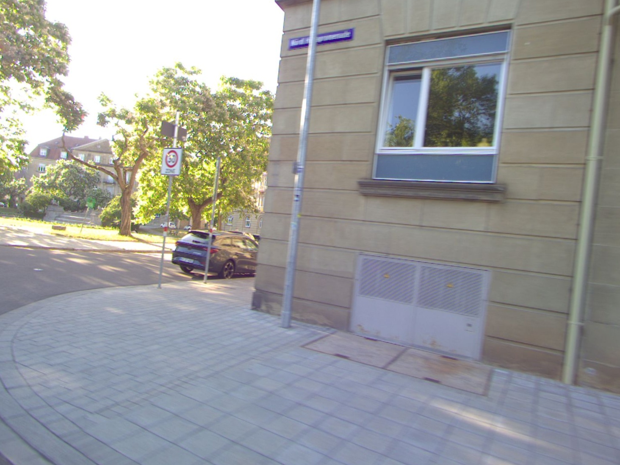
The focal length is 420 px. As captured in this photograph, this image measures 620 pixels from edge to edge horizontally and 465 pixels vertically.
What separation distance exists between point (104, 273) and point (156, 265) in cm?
333

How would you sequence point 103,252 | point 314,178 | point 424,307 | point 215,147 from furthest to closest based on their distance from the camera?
1. point 215,147
2. point 103,252
3. point 314,178
4. point 424,307

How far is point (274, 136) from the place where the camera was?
7.52 metres

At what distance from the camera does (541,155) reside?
5606 mm

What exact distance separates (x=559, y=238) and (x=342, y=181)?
3089 millimetres

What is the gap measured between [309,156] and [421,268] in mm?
2558

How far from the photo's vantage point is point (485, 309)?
5.81m

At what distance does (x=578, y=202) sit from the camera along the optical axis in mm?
5374

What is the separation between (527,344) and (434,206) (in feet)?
6.97

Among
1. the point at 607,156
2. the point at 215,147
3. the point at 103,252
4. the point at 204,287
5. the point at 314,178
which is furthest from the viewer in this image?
the point at 215,147

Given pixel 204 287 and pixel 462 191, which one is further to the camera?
pixel 204 287

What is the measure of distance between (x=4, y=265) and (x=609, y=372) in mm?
11635

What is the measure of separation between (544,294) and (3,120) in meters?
30.3

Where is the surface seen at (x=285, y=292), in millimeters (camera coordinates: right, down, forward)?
(-433, 1006, 7212)

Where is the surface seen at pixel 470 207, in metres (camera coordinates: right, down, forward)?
(2.22, -0.34, 5.94)

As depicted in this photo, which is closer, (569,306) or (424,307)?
(569,306)

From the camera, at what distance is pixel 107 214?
6489cm

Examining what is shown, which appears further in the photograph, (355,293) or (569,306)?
(355,293)

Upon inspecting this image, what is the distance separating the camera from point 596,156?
5296 millimetres

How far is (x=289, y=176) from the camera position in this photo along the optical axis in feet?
24.0

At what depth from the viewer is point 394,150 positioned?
6.70m

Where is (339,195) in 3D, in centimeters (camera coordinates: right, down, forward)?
(46, -57, 685)

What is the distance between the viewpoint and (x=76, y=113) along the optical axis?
22.9m
